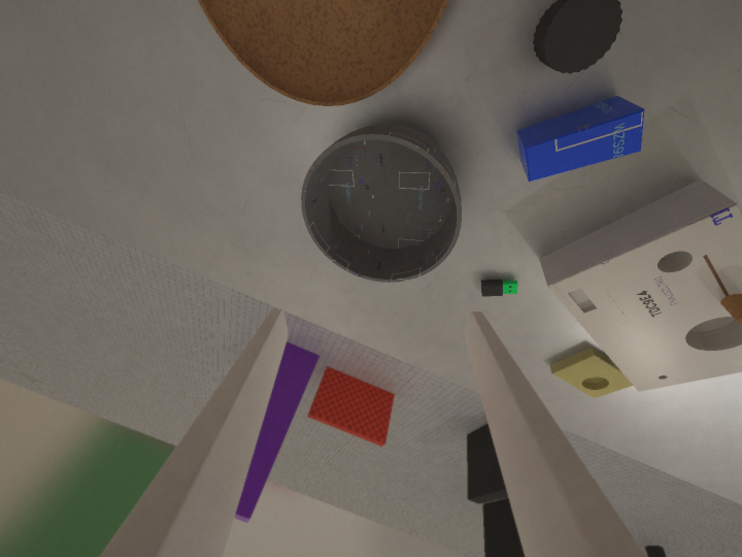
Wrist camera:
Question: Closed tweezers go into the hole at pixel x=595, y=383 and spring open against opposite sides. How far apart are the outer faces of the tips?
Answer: 2 centimeters.

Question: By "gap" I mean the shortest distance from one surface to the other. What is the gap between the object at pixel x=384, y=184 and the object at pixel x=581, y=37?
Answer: 6 centimeters.

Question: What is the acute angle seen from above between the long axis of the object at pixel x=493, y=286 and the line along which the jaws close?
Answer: 15 deg.

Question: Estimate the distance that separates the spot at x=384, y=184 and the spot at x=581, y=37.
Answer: 13 centimeters.

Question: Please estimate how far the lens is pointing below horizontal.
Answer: 47 deg.

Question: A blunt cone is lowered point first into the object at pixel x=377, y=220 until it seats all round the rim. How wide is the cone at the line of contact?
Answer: 10 centimeters.

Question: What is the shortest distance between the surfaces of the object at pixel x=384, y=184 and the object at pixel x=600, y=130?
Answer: 4 centimeters.

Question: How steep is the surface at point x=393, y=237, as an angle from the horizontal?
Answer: 0 deg.

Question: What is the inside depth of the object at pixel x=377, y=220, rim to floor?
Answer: 4 centimeters.

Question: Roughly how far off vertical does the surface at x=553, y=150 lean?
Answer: 90 deg.

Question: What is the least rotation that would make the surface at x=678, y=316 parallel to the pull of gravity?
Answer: 90 deg.

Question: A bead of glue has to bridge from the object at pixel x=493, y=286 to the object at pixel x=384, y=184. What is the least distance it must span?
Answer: 6 centimeters.

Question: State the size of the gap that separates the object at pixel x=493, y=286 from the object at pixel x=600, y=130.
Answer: 10 centimeters.

